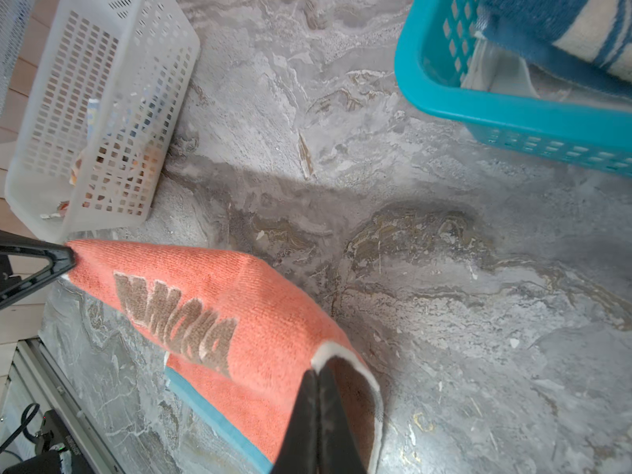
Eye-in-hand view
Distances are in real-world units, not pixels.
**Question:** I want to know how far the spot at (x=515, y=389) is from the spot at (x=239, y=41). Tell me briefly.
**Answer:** Estimated: 45.1 cm.

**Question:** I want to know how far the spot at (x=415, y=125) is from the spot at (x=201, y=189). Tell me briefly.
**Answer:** Estimated: 27.0 cm.

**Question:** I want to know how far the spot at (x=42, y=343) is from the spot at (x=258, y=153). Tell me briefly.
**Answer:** Estimated: 60.0 cm.

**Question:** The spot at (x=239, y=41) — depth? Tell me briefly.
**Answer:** Estimated at 35.3 cm.

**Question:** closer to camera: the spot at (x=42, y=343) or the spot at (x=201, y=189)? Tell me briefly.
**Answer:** The spot at (x=201, y=189), I think.

